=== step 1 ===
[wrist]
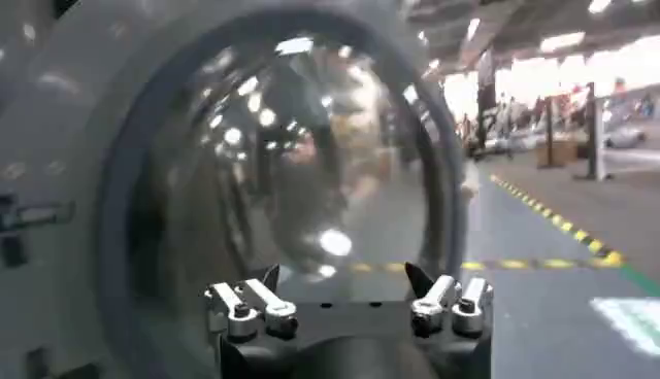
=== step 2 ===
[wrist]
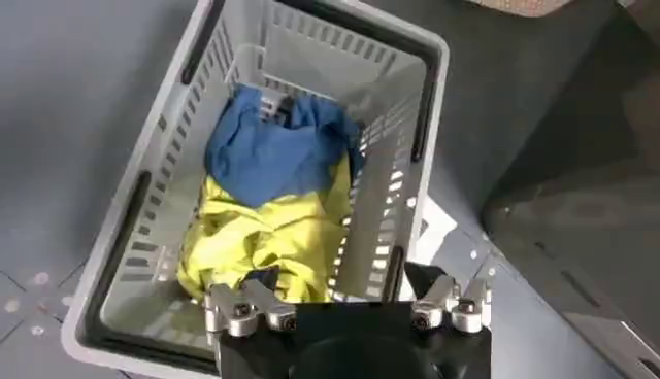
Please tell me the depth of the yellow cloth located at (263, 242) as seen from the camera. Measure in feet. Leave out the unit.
1.5
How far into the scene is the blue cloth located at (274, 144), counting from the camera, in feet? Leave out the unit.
1.5
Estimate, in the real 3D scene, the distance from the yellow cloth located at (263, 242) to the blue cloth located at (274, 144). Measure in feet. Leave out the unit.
0.4
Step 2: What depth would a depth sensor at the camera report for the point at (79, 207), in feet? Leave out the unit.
1.6
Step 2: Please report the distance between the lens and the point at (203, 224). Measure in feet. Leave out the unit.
1.6
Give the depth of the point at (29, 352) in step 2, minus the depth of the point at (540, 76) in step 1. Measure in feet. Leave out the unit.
-20.2
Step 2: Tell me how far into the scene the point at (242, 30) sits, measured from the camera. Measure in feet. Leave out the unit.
1.5
